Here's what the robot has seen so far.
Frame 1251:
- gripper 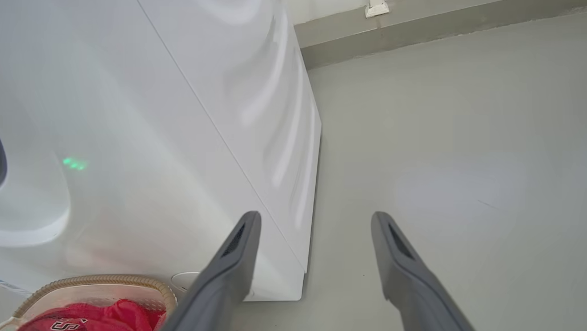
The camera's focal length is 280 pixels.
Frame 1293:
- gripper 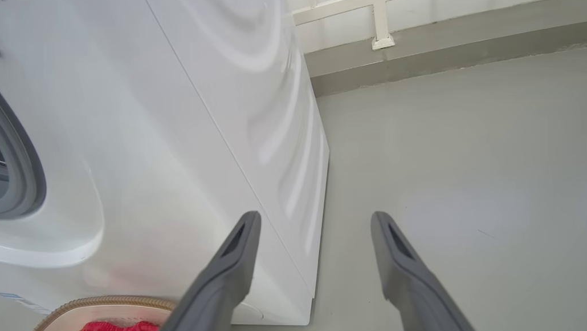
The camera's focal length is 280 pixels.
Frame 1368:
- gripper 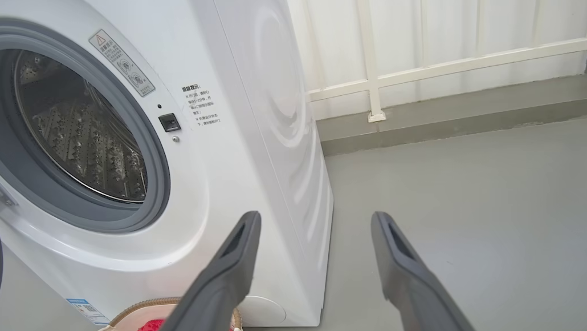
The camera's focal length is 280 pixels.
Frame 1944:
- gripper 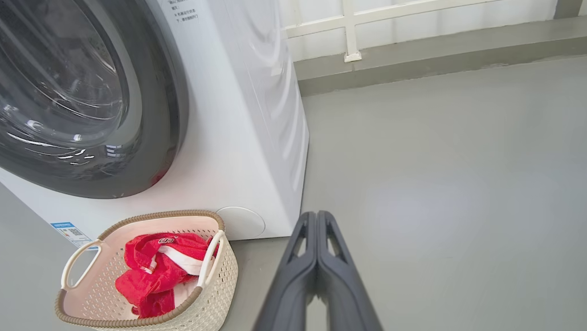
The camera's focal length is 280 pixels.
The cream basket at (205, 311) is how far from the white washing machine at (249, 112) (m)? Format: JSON {"answer_m": 0.343}
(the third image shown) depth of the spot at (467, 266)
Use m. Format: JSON {"answer_m": 0.600}
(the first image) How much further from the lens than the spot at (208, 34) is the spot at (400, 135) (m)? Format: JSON {"answer_m": 0.371}
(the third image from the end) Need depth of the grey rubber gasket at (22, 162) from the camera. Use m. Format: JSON {"answer_m": 0.268}
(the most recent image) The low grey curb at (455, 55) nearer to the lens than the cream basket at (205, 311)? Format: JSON {"answer": false}
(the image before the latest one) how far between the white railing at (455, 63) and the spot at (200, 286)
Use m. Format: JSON {"answer_m": 1.366}
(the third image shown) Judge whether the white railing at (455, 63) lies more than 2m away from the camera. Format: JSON {"answer": false}
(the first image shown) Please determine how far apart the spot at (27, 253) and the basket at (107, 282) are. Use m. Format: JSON {"answer_m": 0.109}
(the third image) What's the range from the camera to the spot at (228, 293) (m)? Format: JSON {"answer_m": 0.075}
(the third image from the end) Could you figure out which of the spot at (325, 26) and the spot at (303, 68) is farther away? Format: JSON {"answer": "spot at (325, 26)"}
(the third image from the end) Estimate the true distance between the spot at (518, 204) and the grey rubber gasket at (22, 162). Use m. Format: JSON {"answer_m": 0.706}
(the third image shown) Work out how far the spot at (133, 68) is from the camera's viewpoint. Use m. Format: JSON {"answer_m": 0.355}
